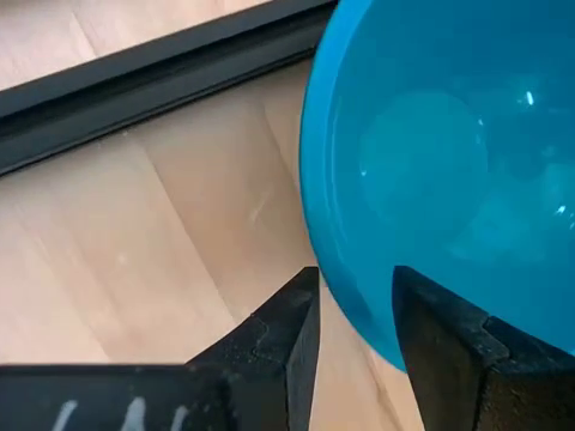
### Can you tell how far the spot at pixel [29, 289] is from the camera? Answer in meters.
0.155

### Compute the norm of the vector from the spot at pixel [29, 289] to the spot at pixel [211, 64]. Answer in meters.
0.110

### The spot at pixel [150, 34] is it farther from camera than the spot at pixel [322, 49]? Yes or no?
yes

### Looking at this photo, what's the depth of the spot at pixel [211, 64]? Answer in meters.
0.149

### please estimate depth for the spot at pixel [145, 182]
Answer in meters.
0.161

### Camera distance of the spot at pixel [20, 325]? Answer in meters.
0.155

